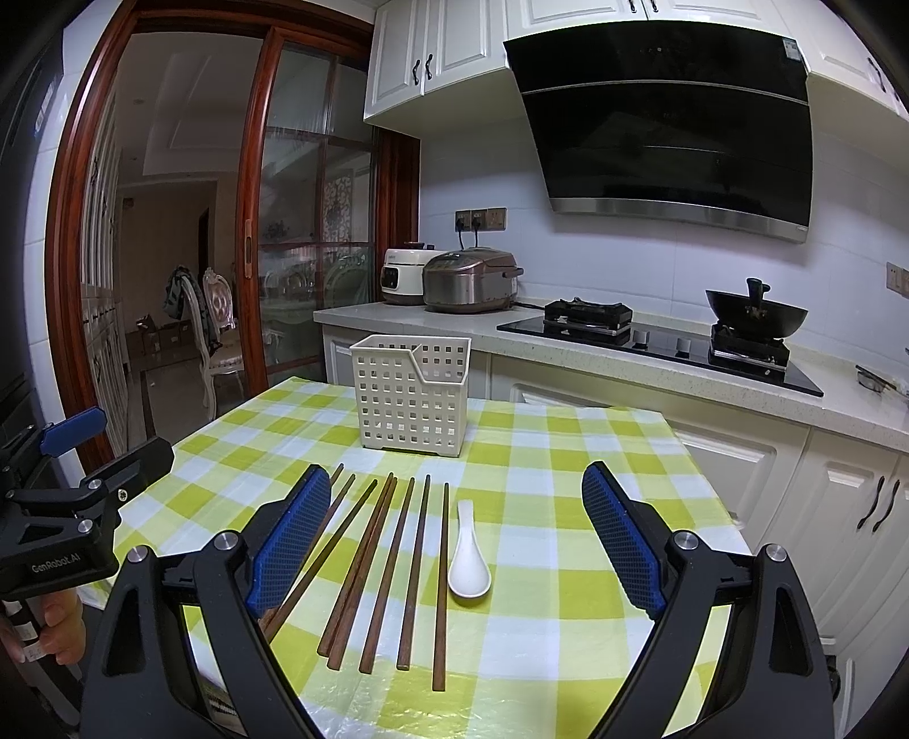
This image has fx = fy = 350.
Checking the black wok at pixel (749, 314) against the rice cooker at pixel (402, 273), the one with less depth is the black wok.
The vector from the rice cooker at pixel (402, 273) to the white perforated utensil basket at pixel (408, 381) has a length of 949 mm.
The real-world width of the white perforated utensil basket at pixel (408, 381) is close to 147 mm.
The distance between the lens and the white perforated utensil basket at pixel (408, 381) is 439 mm.
